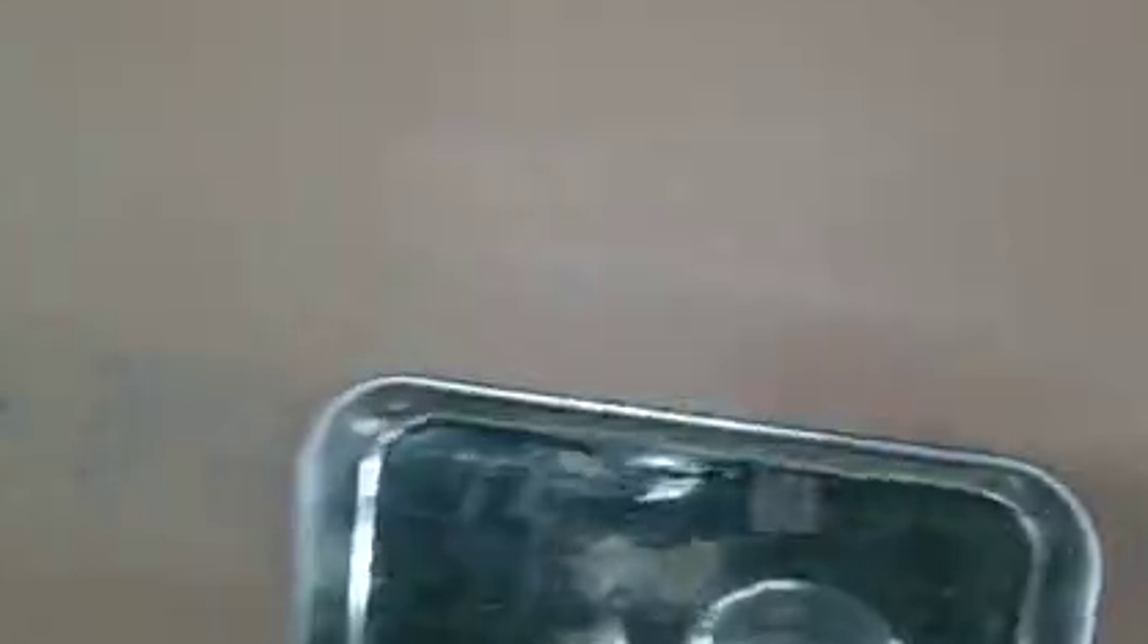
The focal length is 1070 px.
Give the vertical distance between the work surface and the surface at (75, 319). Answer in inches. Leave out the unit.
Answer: 0.0
